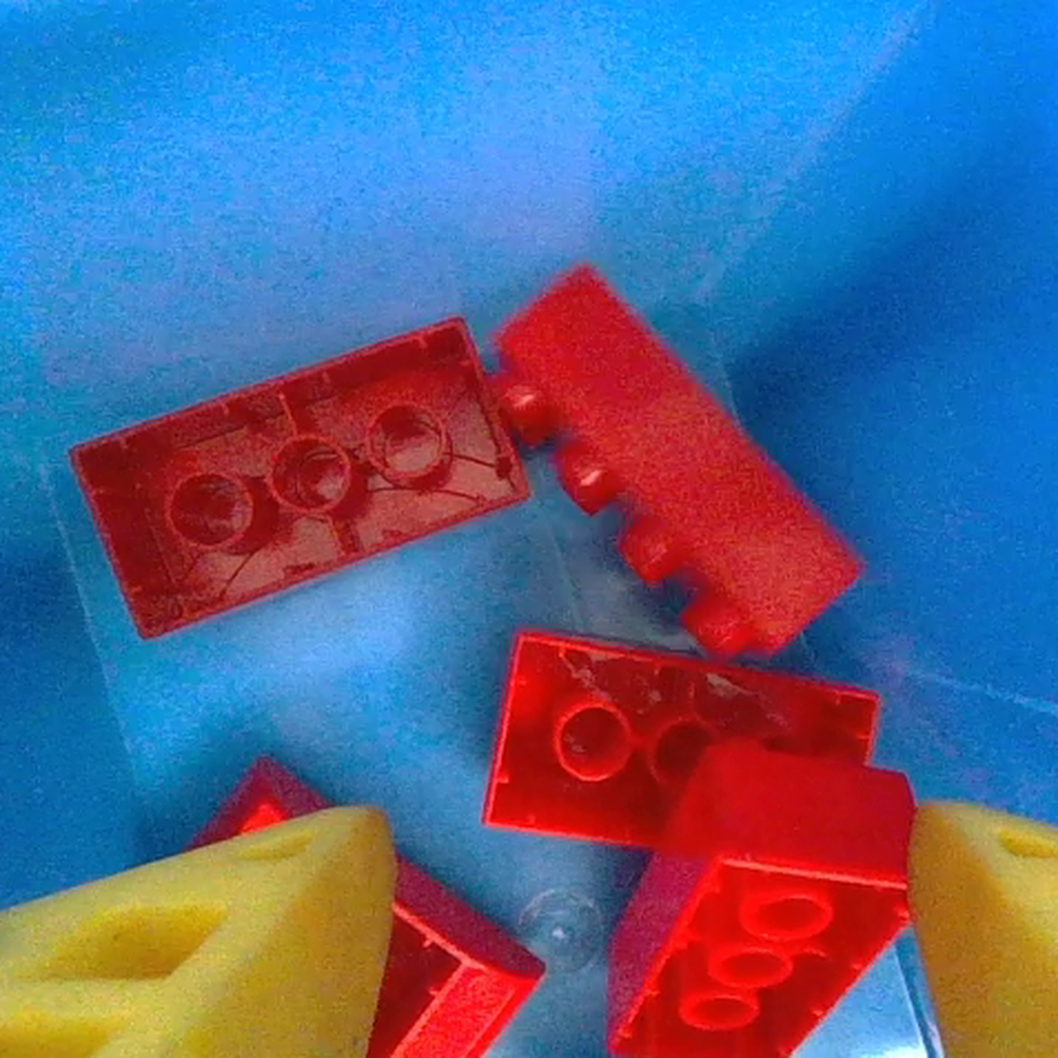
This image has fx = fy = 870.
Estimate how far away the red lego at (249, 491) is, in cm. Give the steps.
Actual span ≈ 6.3 cm
Endpoints: (107, 544), (492, 403)
Apparent span = √((492 - 107)² + (544 - 403)²) = 410 px
Depth = focal length × actual span / apparent span = 870 × 6.3 / 410 = 13.4 cm
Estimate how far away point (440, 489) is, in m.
0.145
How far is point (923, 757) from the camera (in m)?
0.142
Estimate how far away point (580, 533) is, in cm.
16.5
